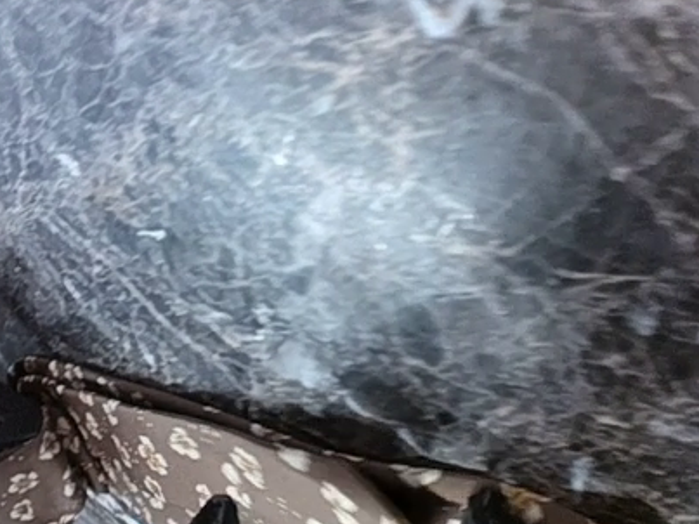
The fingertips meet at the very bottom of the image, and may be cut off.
How far ahead of the fingertips, along the approach axis, is the fabric at (132, 441) (m)? Answer: About 0.054 metres
